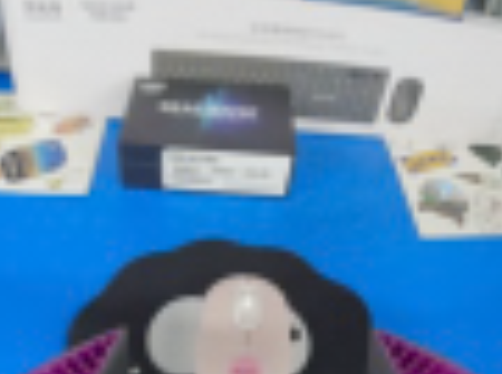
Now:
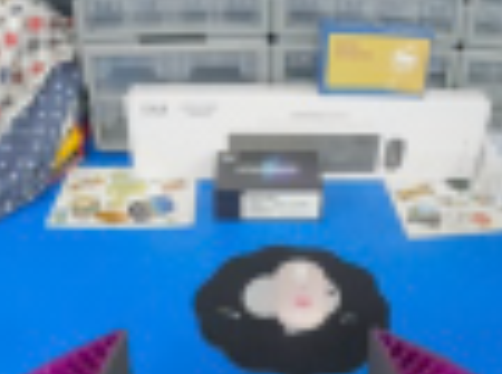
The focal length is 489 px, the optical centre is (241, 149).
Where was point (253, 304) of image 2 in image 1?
[164, 353]
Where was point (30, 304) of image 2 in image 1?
out of view
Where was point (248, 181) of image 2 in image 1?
[176, 128]
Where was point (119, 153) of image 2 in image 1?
[3, 74]
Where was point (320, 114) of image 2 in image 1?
[299, 29]
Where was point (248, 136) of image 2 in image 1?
[182, 56]
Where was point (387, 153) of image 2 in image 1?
[395, 99]
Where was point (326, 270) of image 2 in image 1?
[289, 296]
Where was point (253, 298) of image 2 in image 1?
[165, 342]
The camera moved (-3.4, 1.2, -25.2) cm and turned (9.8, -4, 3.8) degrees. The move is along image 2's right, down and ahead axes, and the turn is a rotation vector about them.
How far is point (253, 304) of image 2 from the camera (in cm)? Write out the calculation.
In image 1: (164, 353)
Lens distortion: too large to triangulate
Depth ≈ 53.2 cm
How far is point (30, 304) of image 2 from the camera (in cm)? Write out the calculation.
In image 1: out of view, so can't triangulate
Depth ≈ 52.4 cm
